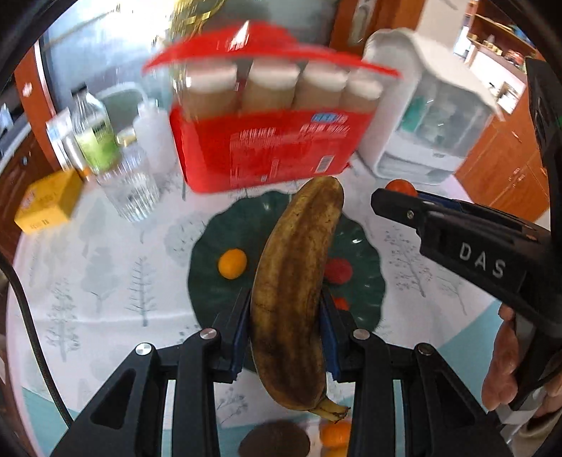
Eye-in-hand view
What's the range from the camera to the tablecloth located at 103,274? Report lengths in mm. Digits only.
229
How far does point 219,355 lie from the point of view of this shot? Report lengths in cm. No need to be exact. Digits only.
7
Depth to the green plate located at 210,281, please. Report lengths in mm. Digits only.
237
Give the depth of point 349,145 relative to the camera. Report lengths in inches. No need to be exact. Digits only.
12
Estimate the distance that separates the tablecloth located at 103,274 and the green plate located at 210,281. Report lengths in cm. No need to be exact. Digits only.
17
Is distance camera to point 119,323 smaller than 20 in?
yes
